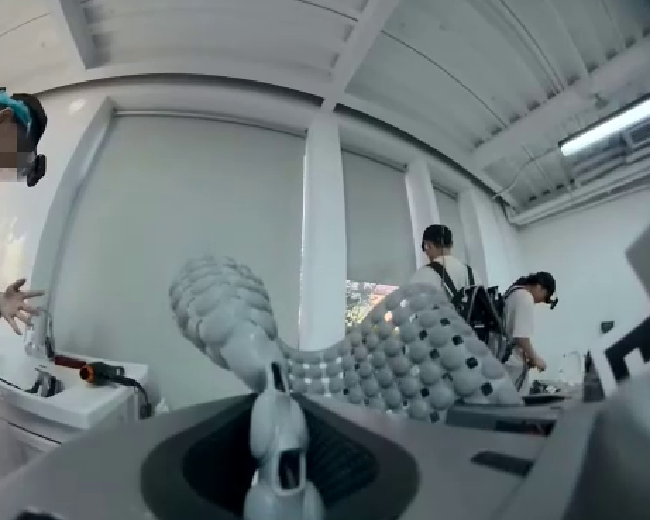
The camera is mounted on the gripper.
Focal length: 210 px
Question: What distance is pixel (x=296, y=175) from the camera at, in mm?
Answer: About 1410 mm

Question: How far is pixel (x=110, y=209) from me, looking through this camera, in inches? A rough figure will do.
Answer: About 32 in

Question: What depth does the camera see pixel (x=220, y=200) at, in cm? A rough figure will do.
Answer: About 113 cm

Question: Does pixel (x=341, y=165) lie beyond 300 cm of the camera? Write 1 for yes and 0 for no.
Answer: 0

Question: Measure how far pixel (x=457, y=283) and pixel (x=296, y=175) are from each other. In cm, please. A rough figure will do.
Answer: About 116 cm

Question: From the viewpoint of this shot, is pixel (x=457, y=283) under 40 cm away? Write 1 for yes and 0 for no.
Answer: 0

